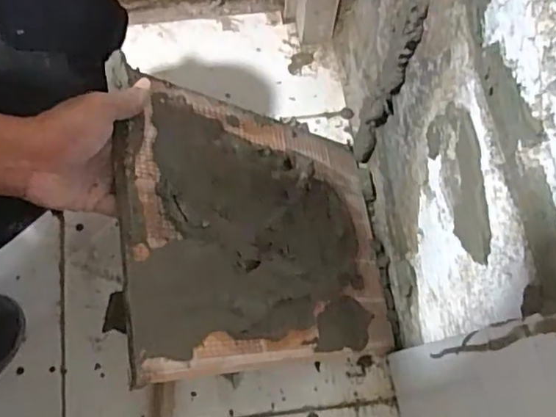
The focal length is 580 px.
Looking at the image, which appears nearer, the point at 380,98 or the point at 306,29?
the point at 380,98

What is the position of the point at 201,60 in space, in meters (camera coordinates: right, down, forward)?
(-0.103, -0.199, 0.774)

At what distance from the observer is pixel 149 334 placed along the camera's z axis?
1.327 ft

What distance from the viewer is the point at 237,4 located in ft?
2.603

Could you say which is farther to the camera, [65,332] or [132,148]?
[65,332]

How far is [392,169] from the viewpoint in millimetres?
612

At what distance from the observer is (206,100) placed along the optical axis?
531mm

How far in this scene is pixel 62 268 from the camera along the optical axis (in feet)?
2.214

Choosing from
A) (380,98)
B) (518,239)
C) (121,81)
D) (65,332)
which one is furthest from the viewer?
(65,332)

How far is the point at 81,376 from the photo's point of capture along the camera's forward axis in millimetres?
642

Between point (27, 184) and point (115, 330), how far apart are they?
31.4cm

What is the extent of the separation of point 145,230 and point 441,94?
0.242 metres

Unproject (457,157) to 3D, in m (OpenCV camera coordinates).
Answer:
(0.126, -0.036, 0.408)

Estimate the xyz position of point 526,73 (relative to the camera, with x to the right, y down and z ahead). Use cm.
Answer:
(13.1, -7.1, 30.7)

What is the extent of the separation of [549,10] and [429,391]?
0.462 metres

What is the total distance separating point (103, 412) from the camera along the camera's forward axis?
62.9 centimetres

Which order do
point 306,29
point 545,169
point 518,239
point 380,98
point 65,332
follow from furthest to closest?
point 306,29
point 65,332
point 380,98
point 518,239
point 545,169

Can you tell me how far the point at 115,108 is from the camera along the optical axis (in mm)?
406

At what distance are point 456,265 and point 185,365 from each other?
0.720 feet

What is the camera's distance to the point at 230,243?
0.485 m

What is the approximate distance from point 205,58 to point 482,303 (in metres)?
0.518

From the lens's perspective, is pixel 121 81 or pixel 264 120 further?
pixel 264 120

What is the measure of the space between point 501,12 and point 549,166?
93mm
